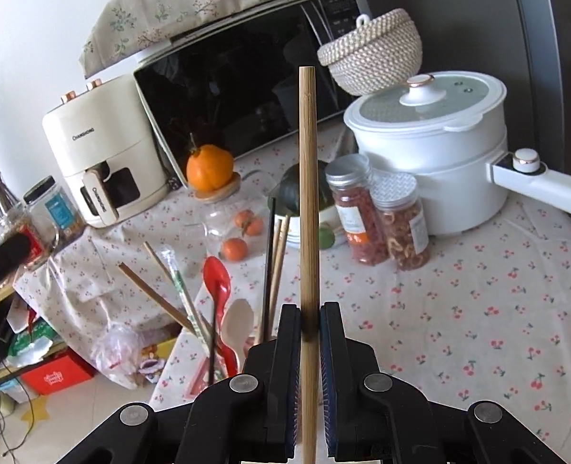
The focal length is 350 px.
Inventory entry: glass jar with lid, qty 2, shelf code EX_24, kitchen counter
> which is deeper the bamboo chopstick at pixel [307, 202] or the point at [318, 44]
point at [318, 44]
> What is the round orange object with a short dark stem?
a small pumpkin
> Tell me the distance from the camera to the tabletop at pixel [499, 317]. (Unit: cm) Just the number.
33.7
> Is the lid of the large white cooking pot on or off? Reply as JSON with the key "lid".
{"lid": "on"}
> Depth to the red spoon at pixel [217, 278], please. (Unit: cm) Just the number.
31.3
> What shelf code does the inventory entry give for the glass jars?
EX_24
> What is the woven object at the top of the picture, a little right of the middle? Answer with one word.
Basket
